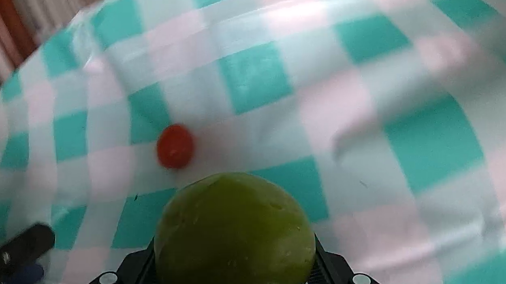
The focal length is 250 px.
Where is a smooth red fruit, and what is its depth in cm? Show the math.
Pixel: (176, 144)
Opposite edges: (156, 146), (194, 146)
Span in the image = 194 - 156 = 38 px
Actual span ≈ 3.5 cm
Depth = focal length * actual span / span in the image = 250 * 3.5 / 38 = 23.0 cm
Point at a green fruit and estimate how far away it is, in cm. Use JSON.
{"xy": [234, 242], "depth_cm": 7.5}
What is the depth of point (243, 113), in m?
0.220
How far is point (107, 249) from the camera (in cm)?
18.0
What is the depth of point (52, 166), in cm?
25.6
